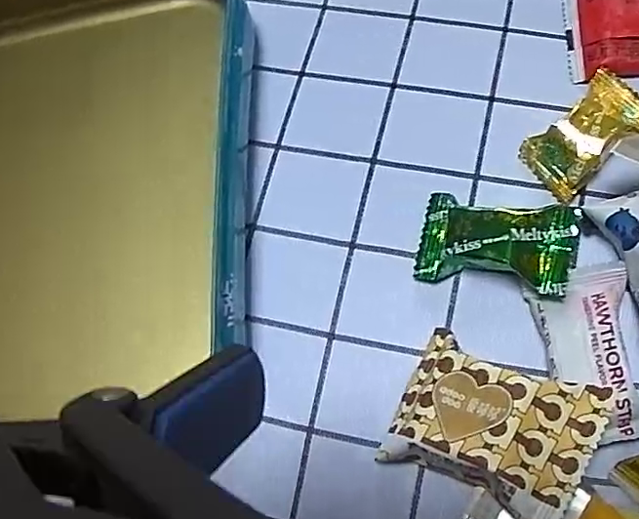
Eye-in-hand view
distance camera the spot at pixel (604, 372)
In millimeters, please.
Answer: Somewhere near 225 millimeters.
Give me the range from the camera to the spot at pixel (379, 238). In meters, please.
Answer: The depth is 0.274 meters.
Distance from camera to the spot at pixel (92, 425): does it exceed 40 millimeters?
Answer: yes
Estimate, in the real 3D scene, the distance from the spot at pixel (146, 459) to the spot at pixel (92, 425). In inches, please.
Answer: Close to 0.4 inches.
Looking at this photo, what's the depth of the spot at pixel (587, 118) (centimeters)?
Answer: Roughly 25.2 centimeters from the viewpoint.
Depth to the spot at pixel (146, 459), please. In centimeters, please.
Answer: I'd estimate 8.0 centimeters.
